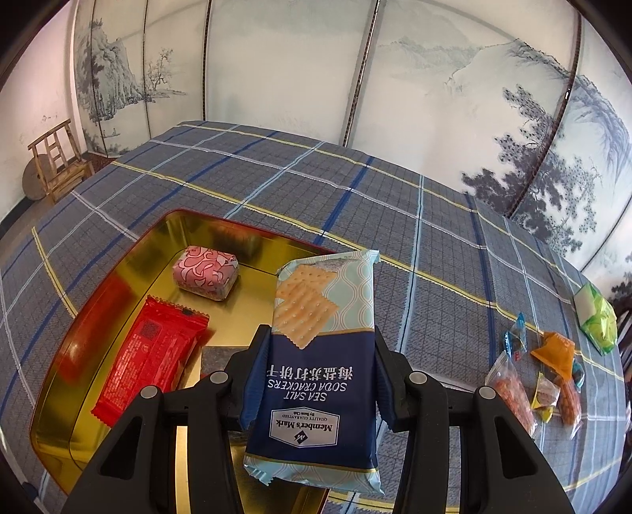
- Tell me the distance from the camera to the red packet at <152, 354>.
[a] 7.3 inches
[b] 5.2 inches
[c] 10.2 inches
[d] 3.7 inches
- [b] 5.2 inches
- Could you check which is nearer to the camera, the pink wrapped snack at <206, 272> or the cloth at <435, 257>?
[a] the cloth
[b] the pink wrapped snack
- [b] the pink wrapped snack
- From where the camera stands, is the spot at <142, 282> or the spot at <273, 431> closer?
[a] the spot at <142, 282>
[b] the spot at <273, 431>
- [b] the spot at <273, 431>
- The spot at <356, 164>: how much farther than the spot at <290, 337>?
[a] 11.5 inches
[b] 6.1 inches
- [a] 11.5 inches
- What's farther from the viewpoint: the spot at <428, 257> or the spot at <503, 365>?
[a] the spot at <428, 257>
[b] the spot at <503, 365>
- [a] the spot at <428, 257>
- The spot at <405, 233> is less than 19 inches from camera, true?
[a] Yes
[b] No
- [a] Yes
